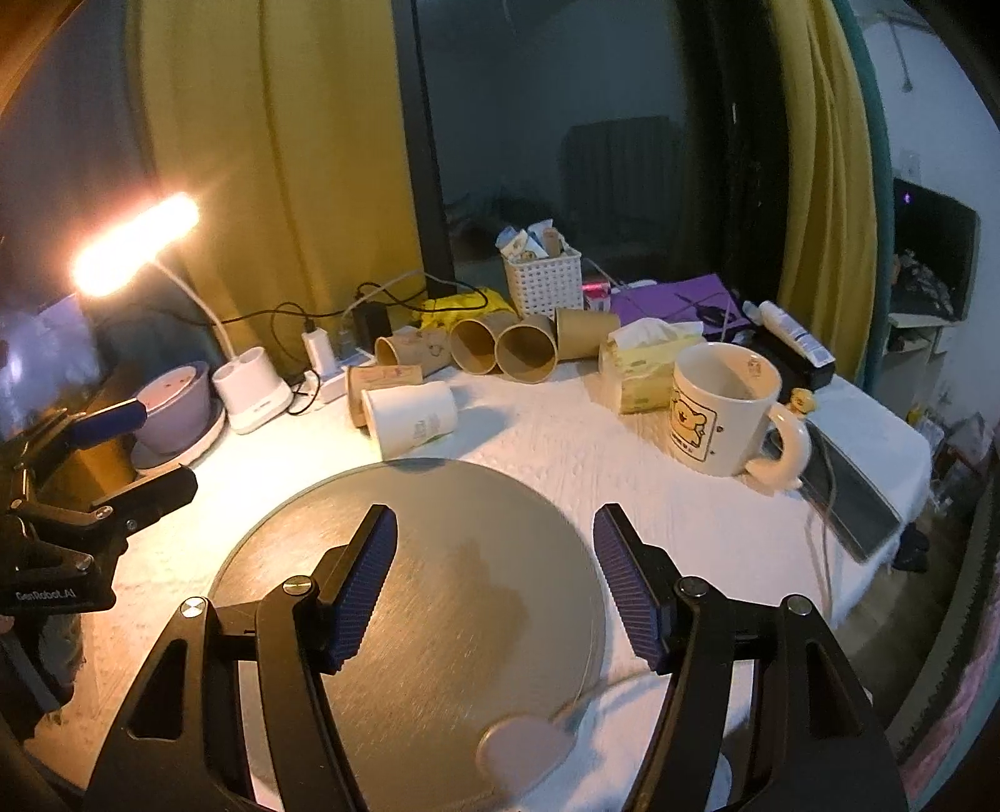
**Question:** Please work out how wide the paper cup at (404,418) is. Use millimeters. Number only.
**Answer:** 58

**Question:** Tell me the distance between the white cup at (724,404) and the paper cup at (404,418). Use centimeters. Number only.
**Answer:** 27.1

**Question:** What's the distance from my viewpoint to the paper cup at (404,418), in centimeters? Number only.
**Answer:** 34.5

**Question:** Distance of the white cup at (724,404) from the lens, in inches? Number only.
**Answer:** 9.9

